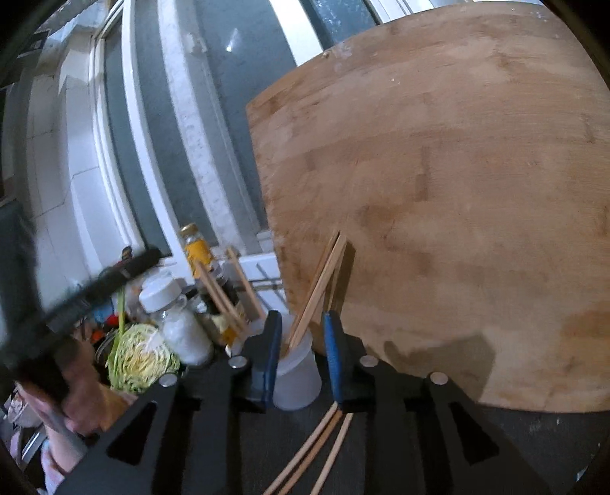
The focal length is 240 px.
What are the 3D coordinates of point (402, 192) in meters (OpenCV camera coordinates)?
(0.083, -0.053, 0.178)

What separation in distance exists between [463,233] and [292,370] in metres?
0.206

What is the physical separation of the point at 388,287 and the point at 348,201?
9.3 cm

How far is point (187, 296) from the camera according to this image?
16.09 inches

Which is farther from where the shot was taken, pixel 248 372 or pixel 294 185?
pixel 294 185

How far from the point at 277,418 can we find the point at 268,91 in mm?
416

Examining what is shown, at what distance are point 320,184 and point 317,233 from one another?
5.5cm

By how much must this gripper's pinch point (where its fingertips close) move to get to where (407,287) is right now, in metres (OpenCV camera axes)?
(0.097, -0.007, 0.072)

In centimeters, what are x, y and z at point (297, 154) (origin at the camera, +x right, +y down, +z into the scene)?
(-0.6, -11.4, 24.5)

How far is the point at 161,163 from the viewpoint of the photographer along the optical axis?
1.250 feet

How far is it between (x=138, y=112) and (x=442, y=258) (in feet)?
1.864

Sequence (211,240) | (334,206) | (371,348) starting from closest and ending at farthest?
(334,206), (371,348), (211,240)

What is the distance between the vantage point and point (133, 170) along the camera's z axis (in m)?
0.455

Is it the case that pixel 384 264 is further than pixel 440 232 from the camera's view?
Yes

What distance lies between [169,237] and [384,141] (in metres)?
0.441

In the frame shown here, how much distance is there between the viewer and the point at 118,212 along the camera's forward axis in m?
0.511

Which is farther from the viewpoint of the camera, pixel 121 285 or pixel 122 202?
pixel 122 202

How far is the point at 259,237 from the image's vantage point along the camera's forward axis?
0.436 m

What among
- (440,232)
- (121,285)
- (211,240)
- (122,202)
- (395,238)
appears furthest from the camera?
(122,202)

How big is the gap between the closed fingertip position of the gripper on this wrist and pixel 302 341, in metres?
0.123

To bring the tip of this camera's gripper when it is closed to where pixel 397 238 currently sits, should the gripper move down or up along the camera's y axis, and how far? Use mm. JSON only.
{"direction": "up", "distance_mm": 52}

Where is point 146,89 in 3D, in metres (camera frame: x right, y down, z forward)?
(-0.328, -0.351, 0.312)

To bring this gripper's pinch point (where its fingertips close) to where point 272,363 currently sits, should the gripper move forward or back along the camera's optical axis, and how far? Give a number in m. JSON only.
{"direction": "back", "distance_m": 0.046}

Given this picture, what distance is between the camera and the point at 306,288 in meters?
0.307

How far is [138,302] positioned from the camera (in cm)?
48.4

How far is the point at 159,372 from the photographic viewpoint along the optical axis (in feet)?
1.110

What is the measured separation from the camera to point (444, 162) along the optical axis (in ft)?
0.471
